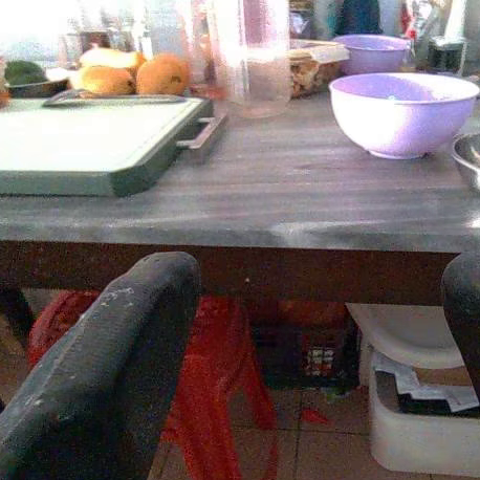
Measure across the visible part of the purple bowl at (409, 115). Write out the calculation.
Physical span ~ 12.1 cm
Edge pixels: (334, 115), (468, 115)
Span in the image = 468 - 334 = 134 px
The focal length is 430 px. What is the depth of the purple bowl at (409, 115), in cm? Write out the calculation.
Depth = focal length * physical span / span in the image = 430 * 12.1 / 134 = 38.8 cm
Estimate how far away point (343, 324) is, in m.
0.97
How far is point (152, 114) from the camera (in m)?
0.51
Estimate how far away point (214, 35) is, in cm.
54.7
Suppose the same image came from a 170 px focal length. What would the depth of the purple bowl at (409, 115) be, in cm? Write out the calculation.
Depth = focal length * physical span / span in the image = 170 * 12.1 / 134 = 15.4 cm
